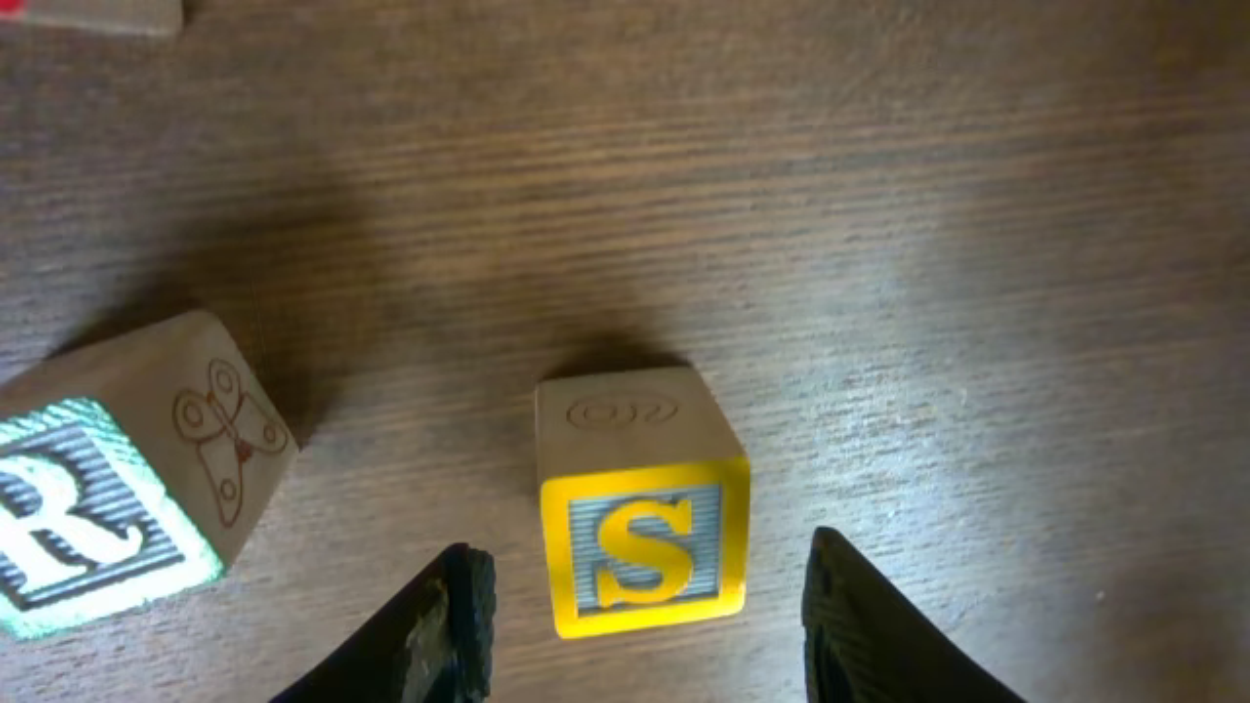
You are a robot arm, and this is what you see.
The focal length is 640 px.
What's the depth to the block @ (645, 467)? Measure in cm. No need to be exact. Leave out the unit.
9
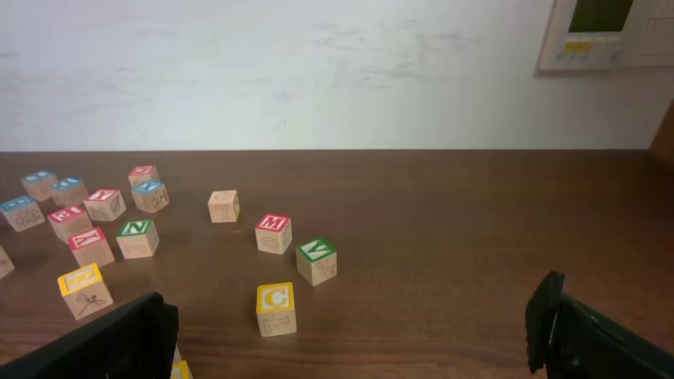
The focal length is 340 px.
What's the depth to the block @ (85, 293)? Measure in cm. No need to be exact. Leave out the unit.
30
